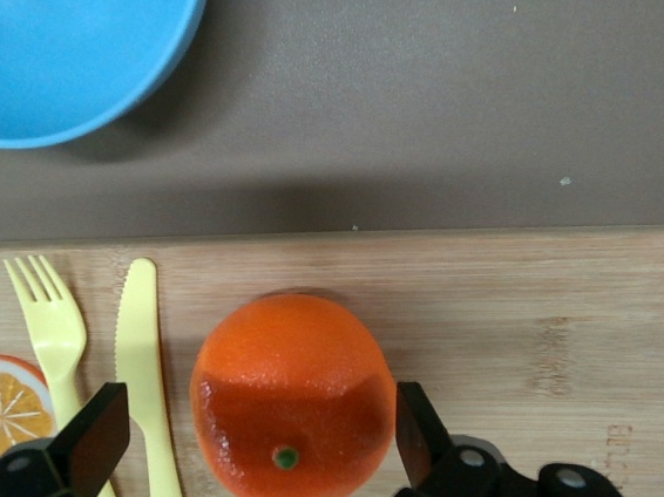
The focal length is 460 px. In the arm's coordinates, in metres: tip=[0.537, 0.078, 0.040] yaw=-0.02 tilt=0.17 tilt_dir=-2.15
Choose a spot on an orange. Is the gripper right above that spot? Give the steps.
Orange: pixel (292, 388)
Where the gripper would land: (263, 392)
Gap right in the image ≈ 0.012 m
Gap up in the image ≈ 0.011 m
Image right, in the arm's axes = (cos(yaw), sin(yaw)) = (cos(-0.02), sin(-0.02)) = (1.000, -0.020)
Image up, in the arm's axes = (-sin(yaw), cos(yaw)) = (0.020, 1.000)
Move = gap right × image right + gap up × image up = 0.012 × (1.000, -0.020) + 0.011 × (0.020, 1.000) = (0.012, 0.011) m
New position = tip + move = (0.537, 0.078) + (0.012, 0.011) = (0.549, 0.089) m
Distance to move = √(0.012² + 0.011²) = 0.016 m
Lined up (within 0.02 m)? 0.016 < 0.02, so yes
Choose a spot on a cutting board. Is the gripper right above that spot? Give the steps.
Cutting board: pixel (527, 329)
Where the gripper would land: (263, 392)
Gap right in the image ≈ 0.106 m
Gap up in the image ≈ 0.009 m
Image right, in the arm's axes = (cos(yaw), sin(yaw)) = (cos(-0.02), sin(-0.02)) = (1.000, -0.020)
Image up, in the arm's axes = (-sin(yaw), cos(yaw)) = (0.020, 1.000)
Move = gap right × image right + gap up × image up = 0.106 × (1.000, -0.020) + 0.009 × (0.020, 1.000) = (0.106, 0.007) m
New position = tip + move = (0.537, 0.078) + (0.106, 0.007) = (0.643, 0.085) m
Distance to move = √(0.106² + 0.007²) = 0.106 m
Lined up (within 0.02 m)? 0.106 ≥ 0.02, so no
